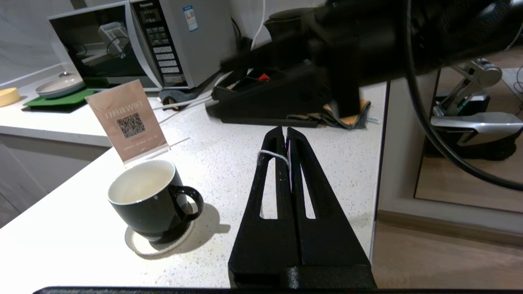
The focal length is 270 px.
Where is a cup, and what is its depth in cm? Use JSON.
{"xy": [145, 200], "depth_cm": 32.4}
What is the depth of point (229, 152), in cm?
54.1
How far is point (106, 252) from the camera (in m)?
0.391
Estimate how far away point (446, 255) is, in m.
1.094
